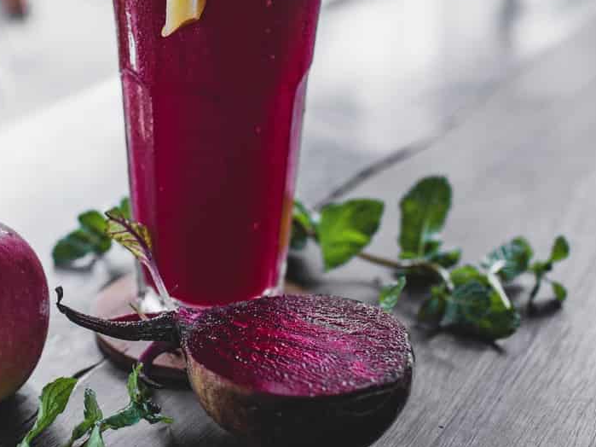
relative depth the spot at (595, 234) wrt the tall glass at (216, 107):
5 in
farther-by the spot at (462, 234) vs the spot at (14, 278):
6 in
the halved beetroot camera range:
20 in
